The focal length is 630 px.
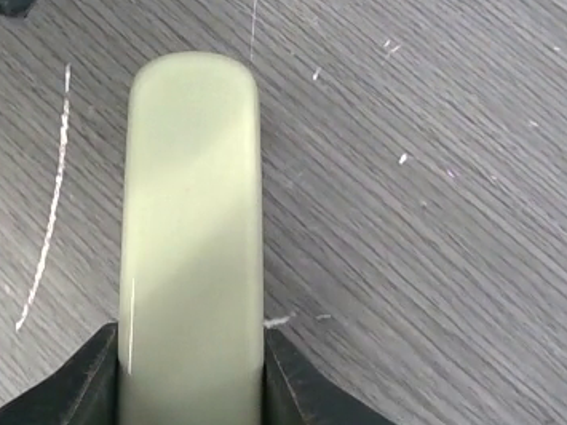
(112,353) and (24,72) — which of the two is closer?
(112,353)

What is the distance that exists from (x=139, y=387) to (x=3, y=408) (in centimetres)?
2.7

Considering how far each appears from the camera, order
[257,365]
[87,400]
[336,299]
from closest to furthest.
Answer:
1. [87,400]
2. [257,365]
3. [336,299]

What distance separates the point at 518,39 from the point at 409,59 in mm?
31

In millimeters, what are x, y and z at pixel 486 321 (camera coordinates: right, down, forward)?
(53, 29, 173)

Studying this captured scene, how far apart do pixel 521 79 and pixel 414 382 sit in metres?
0.090

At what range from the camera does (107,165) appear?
0.588 feet

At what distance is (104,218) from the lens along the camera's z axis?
17.5 centimetres

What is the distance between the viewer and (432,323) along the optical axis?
0.564ft

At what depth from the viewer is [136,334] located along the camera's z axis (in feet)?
0.371

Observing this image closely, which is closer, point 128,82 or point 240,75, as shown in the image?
point 240,75

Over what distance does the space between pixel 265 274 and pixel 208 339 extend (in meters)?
0.060

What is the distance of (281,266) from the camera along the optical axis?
0.571ft

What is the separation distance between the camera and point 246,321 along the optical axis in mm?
117

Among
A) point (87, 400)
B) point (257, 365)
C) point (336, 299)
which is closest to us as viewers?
point (87, 400)

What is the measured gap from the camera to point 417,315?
172 mm

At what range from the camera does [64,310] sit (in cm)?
16.9

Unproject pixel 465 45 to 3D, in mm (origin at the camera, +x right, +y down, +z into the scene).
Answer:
(51, -47, 191)

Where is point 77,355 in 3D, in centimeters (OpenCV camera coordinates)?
(-4.0, 2.8, 11.7)

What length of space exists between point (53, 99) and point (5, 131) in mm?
17

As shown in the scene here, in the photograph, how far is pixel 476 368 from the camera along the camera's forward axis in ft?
0.557

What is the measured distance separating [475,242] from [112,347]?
10.4 centimetres

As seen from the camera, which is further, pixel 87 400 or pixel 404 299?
pixel 404 299
